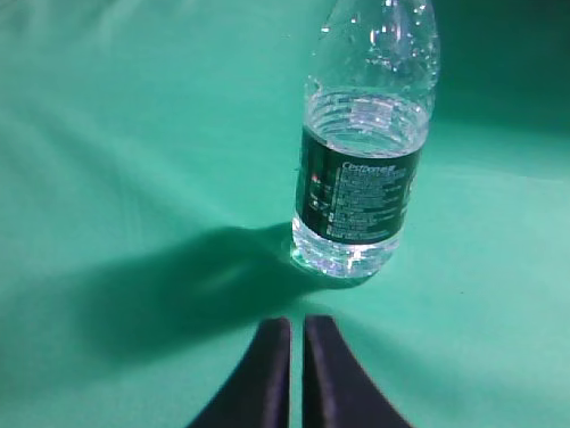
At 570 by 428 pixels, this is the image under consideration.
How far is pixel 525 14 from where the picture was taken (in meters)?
0.648

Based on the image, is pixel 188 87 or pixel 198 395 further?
pixel 188 87

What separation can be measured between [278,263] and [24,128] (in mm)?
223

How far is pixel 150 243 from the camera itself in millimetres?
323

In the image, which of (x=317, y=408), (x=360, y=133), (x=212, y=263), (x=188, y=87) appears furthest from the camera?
(x=188, y=87)

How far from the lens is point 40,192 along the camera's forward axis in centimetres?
35.2

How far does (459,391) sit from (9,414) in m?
0.198

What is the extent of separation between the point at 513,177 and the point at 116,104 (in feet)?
0.992

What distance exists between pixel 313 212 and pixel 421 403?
10.2 cm

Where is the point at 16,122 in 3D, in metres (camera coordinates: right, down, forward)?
(-0.195, -0.067, 0.412)

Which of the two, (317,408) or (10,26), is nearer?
(317,408)

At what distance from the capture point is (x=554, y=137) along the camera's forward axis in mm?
442

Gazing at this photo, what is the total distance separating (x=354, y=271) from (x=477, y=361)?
2.92 inches

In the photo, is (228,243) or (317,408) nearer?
(317,408)

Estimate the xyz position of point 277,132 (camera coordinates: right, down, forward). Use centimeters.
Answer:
(-0.6, -6.2, 42.5)

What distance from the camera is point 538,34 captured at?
605 mm

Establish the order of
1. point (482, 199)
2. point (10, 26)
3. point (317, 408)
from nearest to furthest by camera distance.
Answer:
point (317, 408)
point (482, 199)
point (10, 26)

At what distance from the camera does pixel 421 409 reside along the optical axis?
0.823ft

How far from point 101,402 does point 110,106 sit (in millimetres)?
259

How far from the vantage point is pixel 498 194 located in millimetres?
380

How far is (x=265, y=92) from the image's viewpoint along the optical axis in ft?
1.548

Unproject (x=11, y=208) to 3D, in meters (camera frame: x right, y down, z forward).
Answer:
(-0.163, -0.003, 0.339)

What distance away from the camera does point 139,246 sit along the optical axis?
321 mm
